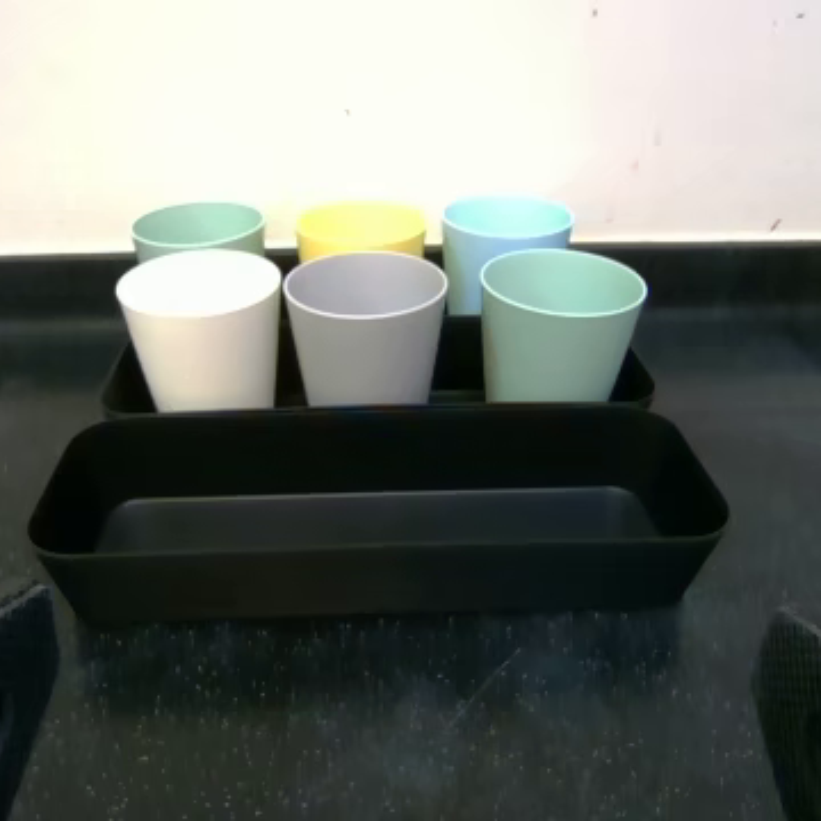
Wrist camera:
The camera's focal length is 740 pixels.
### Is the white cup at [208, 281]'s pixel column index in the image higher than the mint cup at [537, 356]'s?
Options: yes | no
no

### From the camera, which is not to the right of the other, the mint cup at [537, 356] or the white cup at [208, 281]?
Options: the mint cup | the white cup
the white cup

